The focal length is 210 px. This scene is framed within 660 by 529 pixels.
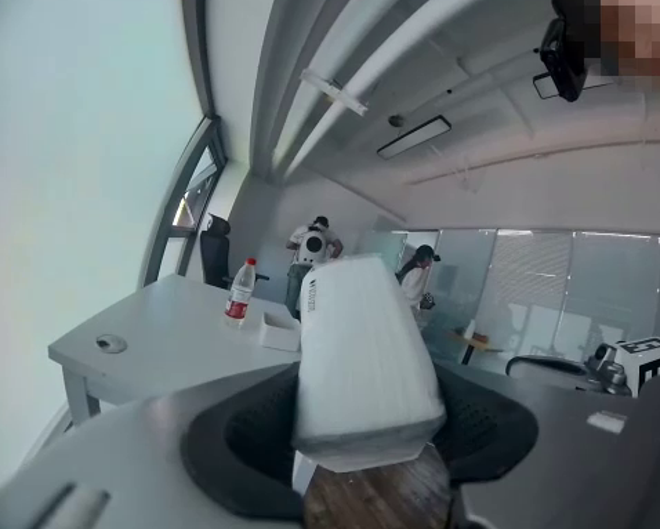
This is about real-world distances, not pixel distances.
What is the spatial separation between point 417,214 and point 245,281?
4.22 meters

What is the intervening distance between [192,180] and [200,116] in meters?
0.98

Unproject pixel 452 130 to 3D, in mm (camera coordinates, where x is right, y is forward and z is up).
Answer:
(1702, 2368, 1971)

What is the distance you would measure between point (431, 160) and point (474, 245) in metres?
1.72

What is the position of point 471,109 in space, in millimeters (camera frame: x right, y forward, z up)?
(1692, 1862, 1971)

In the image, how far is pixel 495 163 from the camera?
2582 mm

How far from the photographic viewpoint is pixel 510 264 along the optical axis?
2.20 meters

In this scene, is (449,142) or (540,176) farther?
(449,142)

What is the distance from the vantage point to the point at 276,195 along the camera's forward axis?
3386 millimetres

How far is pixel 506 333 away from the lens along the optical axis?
2.01m

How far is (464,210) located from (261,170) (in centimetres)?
334.6

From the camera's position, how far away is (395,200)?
4.26 meters

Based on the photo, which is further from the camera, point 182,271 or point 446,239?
point 446,239

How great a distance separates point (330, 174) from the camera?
367.8 centimetres

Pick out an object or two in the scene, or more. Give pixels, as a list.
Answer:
- packet [358, 362]

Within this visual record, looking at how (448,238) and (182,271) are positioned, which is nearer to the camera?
(182,271)

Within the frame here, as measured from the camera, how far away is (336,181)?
3.73m

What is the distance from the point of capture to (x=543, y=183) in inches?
72.80
